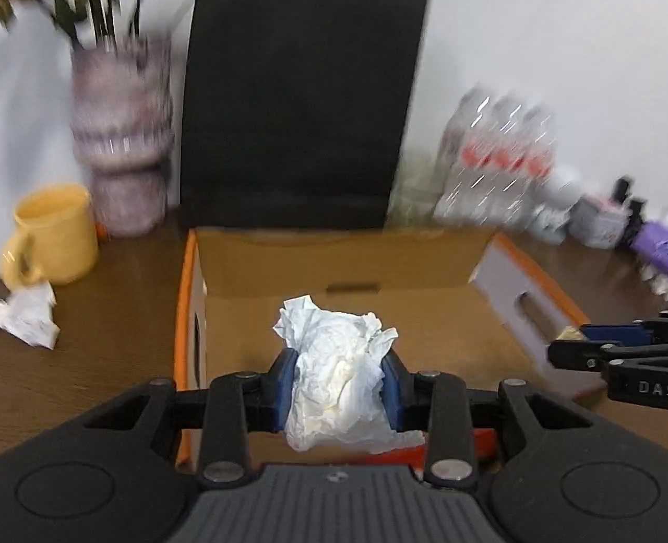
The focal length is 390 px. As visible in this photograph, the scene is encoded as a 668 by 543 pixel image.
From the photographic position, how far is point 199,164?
408 mm

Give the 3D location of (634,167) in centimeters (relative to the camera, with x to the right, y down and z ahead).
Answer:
(65.3, -22.1, 64.0)

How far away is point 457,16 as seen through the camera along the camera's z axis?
1.473ft

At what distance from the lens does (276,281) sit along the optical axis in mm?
380

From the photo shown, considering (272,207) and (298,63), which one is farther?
(272,207)

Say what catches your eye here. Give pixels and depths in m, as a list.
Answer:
- crumpled white tissue [336,372]: 0.137 m
- yellow mug [54,236]: 0.319 m
- black paper bag [299,105]: 0.396 m
- open cardboard box [341,272]: 0.396 m

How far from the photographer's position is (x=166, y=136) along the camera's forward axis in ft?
1.356

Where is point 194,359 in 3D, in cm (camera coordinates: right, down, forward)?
(-9.2, 5.8, 24.1)

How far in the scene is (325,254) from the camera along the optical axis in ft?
1.241

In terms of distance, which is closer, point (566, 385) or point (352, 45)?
point (566, 385)

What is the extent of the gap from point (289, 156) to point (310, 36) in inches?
5.42

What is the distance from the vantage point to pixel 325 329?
14.9 centimetres

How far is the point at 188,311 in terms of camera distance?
25.0 cm

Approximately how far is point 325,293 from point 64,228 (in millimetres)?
283

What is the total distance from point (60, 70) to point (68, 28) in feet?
0.534

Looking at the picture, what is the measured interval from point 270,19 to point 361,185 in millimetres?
220

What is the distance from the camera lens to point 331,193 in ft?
1.500

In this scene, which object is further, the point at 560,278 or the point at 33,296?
the point at 560,278
